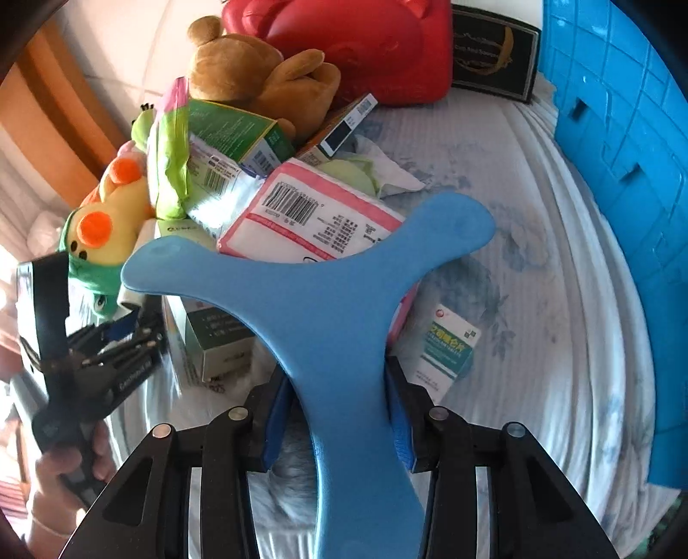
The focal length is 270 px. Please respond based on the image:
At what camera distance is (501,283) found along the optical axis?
18.4 cm

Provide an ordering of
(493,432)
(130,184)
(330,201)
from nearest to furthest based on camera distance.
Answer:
1. (493,432)
2. (330,201)
3. (130,184)

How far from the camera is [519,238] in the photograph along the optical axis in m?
0.196

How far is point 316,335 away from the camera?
0.111m

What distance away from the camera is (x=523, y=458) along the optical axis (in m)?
0.052

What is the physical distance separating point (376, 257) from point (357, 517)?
119mm

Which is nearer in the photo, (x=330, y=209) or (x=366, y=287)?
(x=366, y=287)

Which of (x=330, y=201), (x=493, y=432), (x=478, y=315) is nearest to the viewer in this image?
(x=493, y=432)

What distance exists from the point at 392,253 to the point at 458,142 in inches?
9.06

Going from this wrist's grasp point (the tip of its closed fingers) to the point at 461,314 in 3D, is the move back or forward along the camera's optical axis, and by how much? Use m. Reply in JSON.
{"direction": "forward", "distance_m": 0.051}

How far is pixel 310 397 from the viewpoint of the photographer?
97 millimetres

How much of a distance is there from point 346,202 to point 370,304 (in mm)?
69

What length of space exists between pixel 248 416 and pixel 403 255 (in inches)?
4.09

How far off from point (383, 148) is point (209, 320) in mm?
252

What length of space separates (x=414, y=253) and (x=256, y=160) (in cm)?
14.5

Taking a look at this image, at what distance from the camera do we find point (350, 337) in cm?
11.2

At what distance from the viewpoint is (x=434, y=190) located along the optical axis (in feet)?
0.757

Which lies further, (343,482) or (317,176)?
(317,176)

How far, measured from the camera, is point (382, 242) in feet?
0.453

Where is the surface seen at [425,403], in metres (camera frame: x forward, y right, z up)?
(0.084, 0.030, -0.038)

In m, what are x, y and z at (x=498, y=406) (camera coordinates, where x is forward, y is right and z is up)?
(0.148, 0.110, -0.079)

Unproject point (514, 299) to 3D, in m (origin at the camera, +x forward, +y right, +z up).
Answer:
(0.176, 0.137, -0.006)

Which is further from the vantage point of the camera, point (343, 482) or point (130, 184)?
point (130, 184)

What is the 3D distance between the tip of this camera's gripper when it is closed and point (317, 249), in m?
0.063

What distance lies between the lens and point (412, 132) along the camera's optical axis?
0.906ft

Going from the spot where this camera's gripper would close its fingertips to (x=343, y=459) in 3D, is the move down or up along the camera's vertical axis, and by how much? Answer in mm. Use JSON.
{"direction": "down", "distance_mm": 26}

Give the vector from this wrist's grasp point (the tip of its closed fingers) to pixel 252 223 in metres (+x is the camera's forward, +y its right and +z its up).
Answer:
(0.010, -0.049, 0.075)
